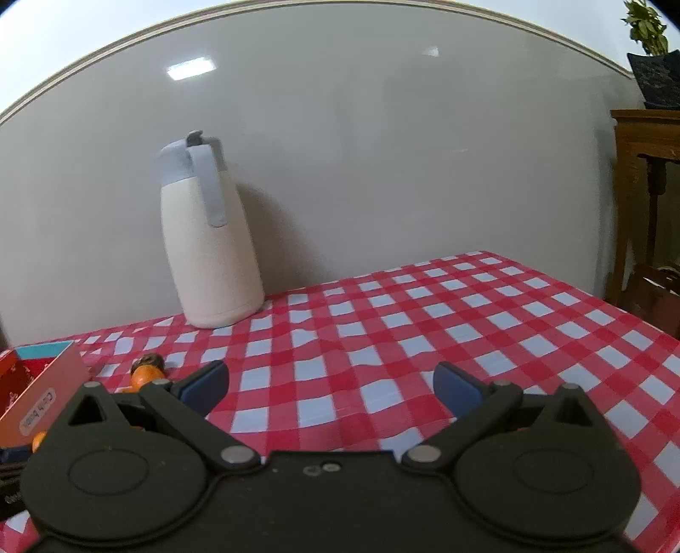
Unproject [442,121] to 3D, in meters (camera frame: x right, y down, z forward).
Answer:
(0.210, -0.318, 0.517)

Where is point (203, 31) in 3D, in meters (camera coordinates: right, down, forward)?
(-0.233, -0.464, 0.395)

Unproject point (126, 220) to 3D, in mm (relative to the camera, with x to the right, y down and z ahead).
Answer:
(-374, -124, 480)

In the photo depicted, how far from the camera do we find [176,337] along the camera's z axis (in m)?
0.411

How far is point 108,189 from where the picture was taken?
1.494 ft

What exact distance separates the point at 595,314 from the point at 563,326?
0.185 ft

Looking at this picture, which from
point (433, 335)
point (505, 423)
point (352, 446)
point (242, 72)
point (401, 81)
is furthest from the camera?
point (401, 81)

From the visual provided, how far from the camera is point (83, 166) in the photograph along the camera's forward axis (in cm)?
42.9

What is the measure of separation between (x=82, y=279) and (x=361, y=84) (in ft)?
2.144

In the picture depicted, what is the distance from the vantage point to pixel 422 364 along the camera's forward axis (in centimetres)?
28.0

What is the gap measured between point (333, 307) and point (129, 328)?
1.175ft

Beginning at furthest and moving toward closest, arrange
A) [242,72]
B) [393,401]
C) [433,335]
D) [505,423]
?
[242,72], [433,335], [393,401], [505,423]

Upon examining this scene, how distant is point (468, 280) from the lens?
0.438 m

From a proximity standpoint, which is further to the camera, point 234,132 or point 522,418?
point 234,132

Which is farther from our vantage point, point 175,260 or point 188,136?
point 175,260

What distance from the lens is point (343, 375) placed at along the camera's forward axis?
28.5 cm

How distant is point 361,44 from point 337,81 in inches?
3.84

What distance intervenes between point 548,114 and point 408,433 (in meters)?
0.772

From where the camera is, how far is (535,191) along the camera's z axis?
0.593 metres

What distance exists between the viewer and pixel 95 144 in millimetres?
422

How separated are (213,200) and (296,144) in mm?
226

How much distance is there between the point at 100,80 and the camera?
0.381 metres
